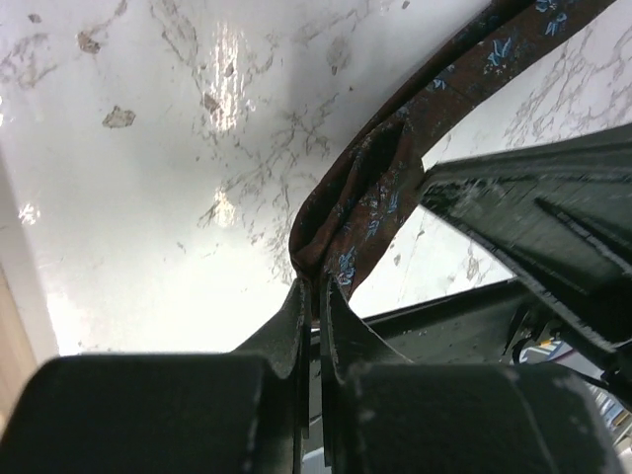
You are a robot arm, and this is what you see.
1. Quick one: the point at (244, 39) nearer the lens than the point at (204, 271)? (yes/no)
Yes.
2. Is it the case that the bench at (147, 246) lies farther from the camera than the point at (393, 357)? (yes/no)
Yes.
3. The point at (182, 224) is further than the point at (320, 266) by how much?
My estimate is 38 mm.
